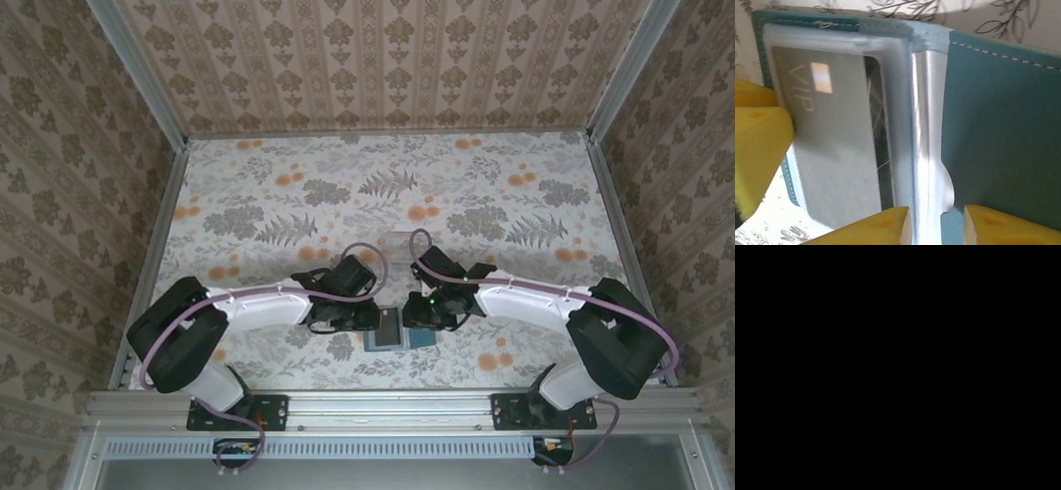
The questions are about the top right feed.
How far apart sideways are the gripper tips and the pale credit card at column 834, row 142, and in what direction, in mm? About 39 mm to the left.
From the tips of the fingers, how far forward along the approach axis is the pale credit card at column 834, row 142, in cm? About 3.1 cm along the axis.
